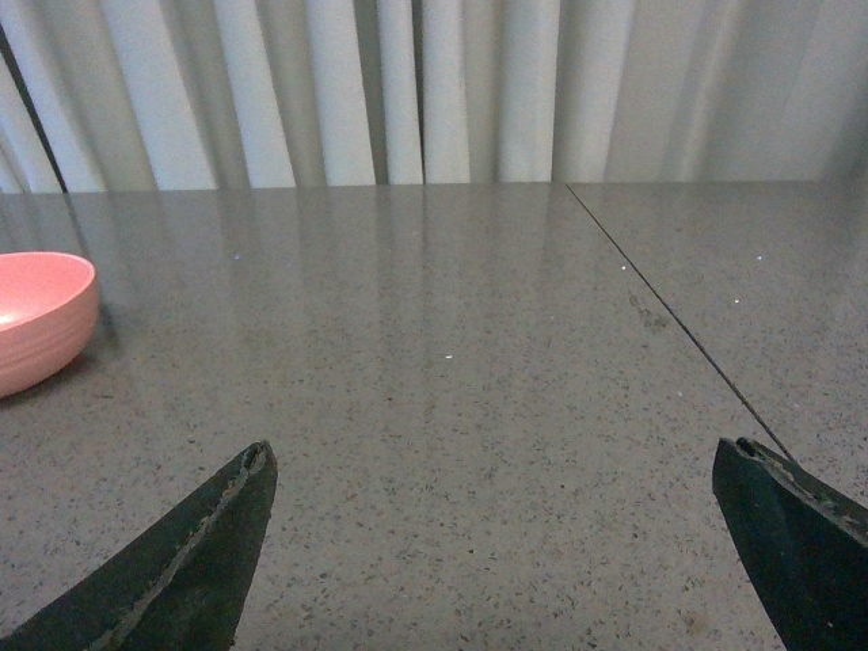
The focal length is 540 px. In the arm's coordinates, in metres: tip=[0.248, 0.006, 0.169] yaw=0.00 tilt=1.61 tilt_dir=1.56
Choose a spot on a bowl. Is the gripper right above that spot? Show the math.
Bowl: pixel (33, 318)
Where the gripper would land: below the picture
Offset right in the picture ≈ -0.229 m
Offset up in the picture ≈ 0.183 m
Picture right, in the arm's axes = (cos(yaw), sin(yaw)) = (cos(0.00), sin(0.00)) = (1.000, 0.000)
Picture up, in the arm's axes = (-sin(yaw), cos(yaw)) = (0.000, 1.000)
Move = offset right × picture right + offset up × picture up = -0.229 × (1.000, 0.000) + 0.183 × (0.000, 1.000) = (-0.229, 0.183) m
Target = tip + move = (0.248, 0.006) + (-0.229, 0.183) = (0.019, 0.189) m
Distance to move = √((-0.229)² + 0.183²) = 0.293 m
Lined up (within 0.02 m)? 0.293 ≥ 0.02, so no
